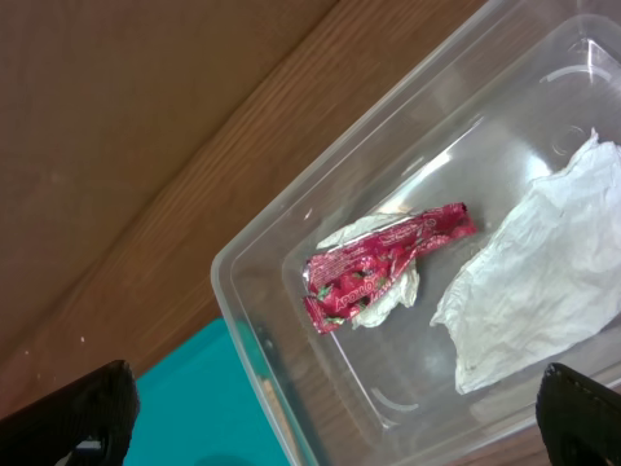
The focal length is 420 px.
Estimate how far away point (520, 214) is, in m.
0.293
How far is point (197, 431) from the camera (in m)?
0.454
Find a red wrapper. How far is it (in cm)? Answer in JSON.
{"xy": [355, 272], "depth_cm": 31.4}
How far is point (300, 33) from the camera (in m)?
0.409
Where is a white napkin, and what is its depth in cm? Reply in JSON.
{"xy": [602, 221], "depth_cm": 26.2}
